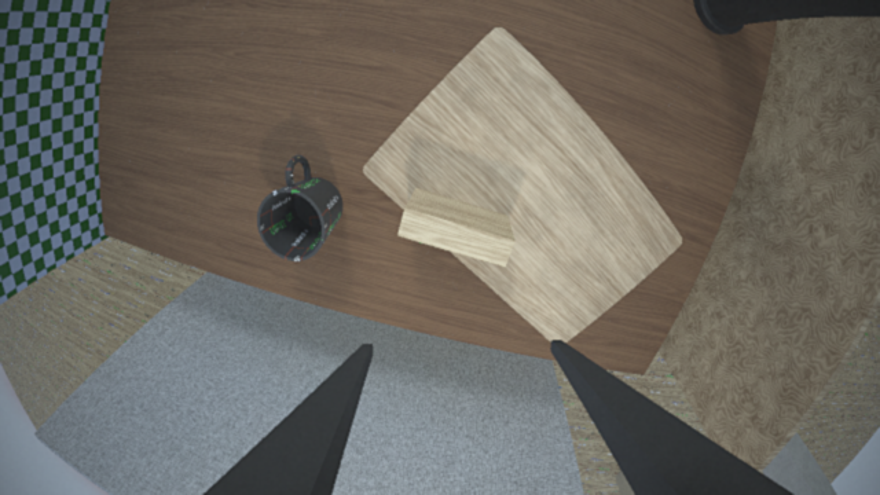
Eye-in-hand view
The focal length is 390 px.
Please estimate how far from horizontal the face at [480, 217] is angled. About 90°
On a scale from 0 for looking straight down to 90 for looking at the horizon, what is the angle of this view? About 23°
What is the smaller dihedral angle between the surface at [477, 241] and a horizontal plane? About 0°
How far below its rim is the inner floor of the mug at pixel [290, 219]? About 9.4 centimeters
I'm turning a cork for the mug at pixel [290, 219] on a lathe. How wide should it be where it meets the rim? About 8.7 centimeters
